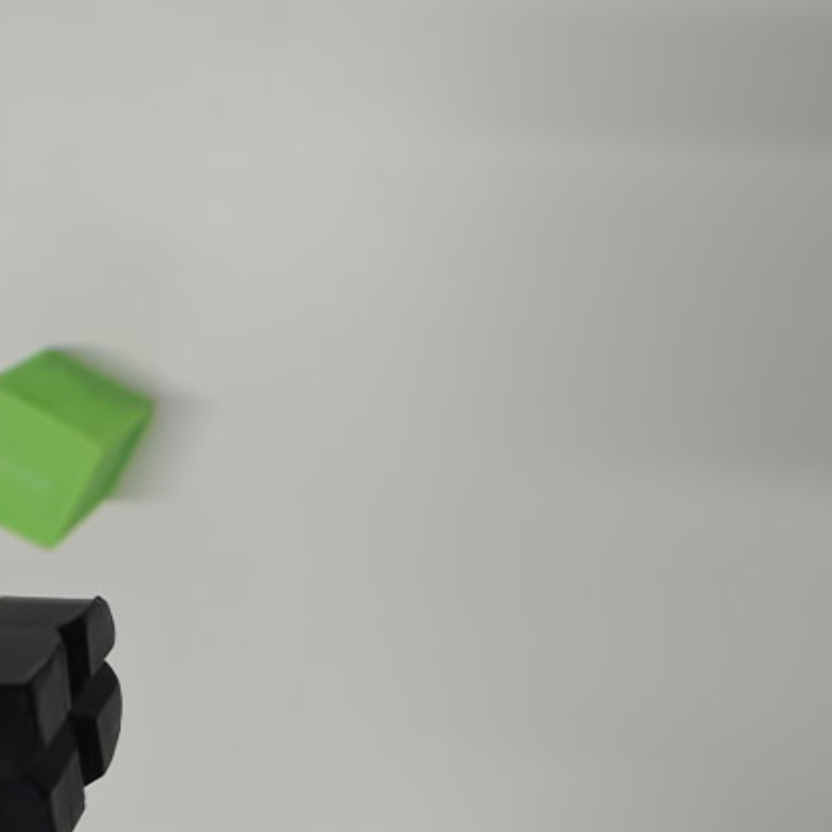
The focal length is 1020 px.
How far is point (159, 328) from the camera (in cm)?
45.4
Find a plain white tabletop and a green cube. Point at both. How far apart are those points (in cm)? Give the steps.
Plain white tabletop: pixel (545, 280), depth ≈ 44.2 cm
Green cube: pixel (43, 445), depth ≈ 41.3 cm
Difference in the image plane ≈ 21.4 cm
Depth difference = 44.2 − 41.3 = 2.9 cm
Straight-line distance = √(difference in the image plane² + depth difference²) = √(21.4² + 2.9²) = 21.6 cm
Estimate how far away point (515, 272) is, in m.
0.441
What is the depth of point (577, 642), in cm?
48.8
